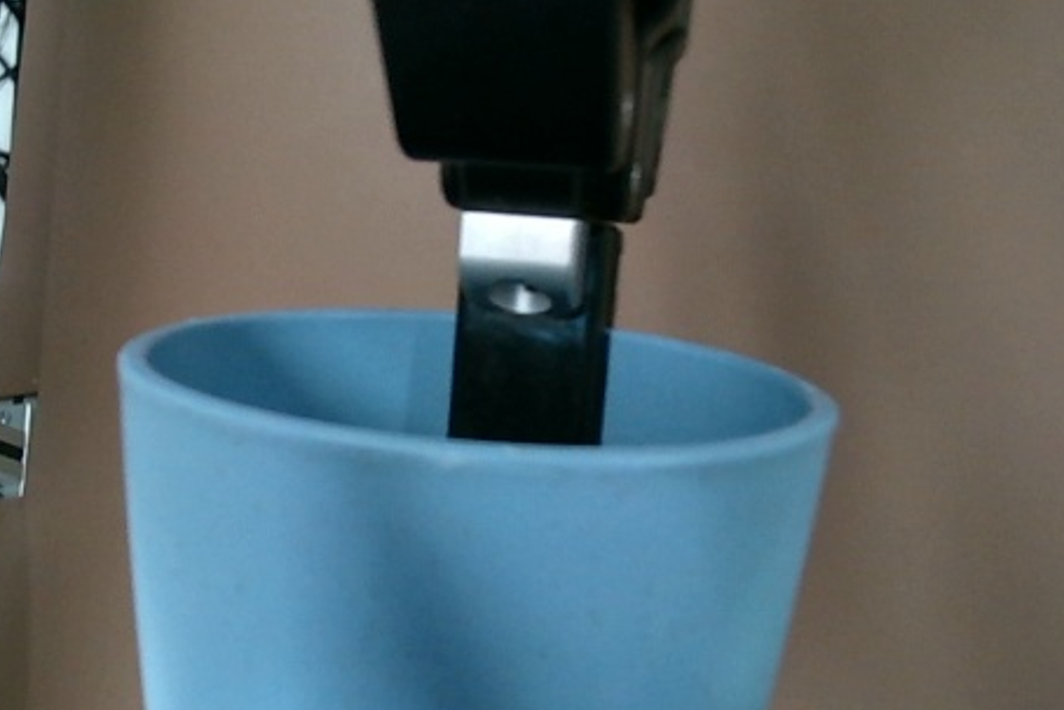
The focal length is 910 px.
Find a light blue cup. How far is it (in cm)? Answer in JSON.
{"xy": [458, 676], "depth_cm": 9.0}
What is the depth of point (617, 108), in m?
0.108
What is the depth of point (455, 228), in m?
0.640
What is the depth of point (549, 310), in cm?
12.3
